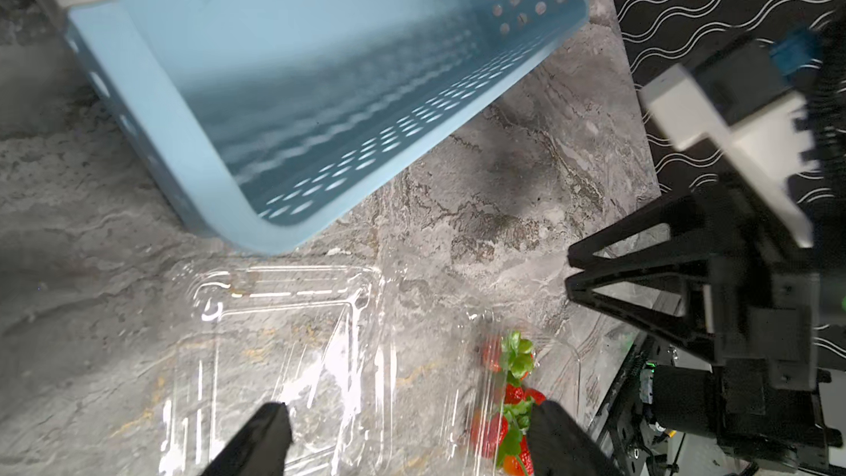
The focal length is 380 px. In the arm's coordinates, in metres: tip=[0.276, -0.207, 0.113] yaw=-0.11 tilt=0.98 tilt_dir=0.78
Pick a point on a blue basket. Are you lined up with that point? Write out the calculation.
Blue basket: at (298, 43)
Going straight down, the gripper lands at: (254, 375)
Error right in the image: about 0.007 m
Error up in the image: about 0.158 m
Image right, in the arm's axes = (cos(yaw), sin(yaw)) = (cos(-0.11), sin(-0.11)) = (0.994, -0.110)
Image up, in the arm's axes = (-sin(yaw), cos(yaw)) = (0.110, 0.994)
Move = error right * image right + error up * image up = 0.007 * (0.994, -0.110) + 0.158 * (0.110, 0.994) = (0.024, 0.156) m
Goal = tip + move = (0.276, -0.207) + (0.024, 0.156) = (0.300, -0.051) m
Distance to move = sqrt(0.024^2 + 0.156^2) = 0.158 m
Lined up (within 0.02 m)? 0.158 >= 0.02, so no
